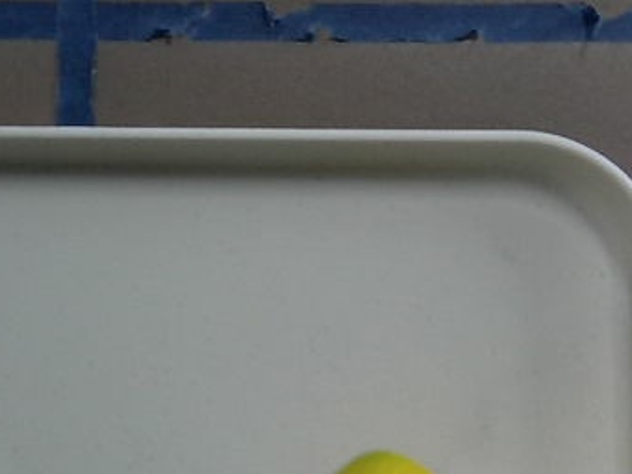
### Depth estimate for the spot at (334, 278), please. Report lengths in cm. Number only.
20.5

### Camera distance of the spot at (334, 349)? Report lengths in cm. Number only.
20.4

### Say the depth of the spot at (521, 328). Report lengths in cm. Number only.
20.3

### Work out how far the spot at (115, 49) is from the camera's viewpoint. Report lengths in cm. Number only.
21.1

